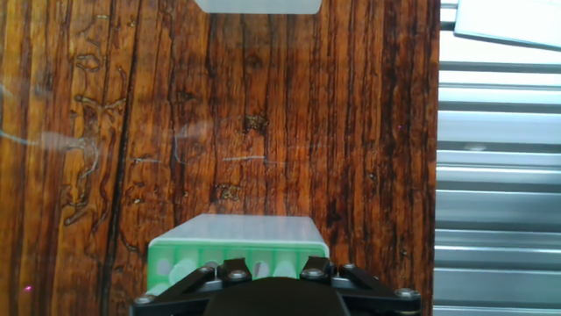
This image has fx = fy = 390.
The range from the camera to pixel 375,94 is 40.1 centimeters.
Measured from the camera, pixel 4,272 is 41.1 centimeters away.
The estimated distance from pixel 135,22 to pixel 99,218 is 20.3 centimeters.
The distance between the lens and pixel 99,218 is 40.8 centimeters.
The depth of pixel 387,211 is 40.2 centimeters.
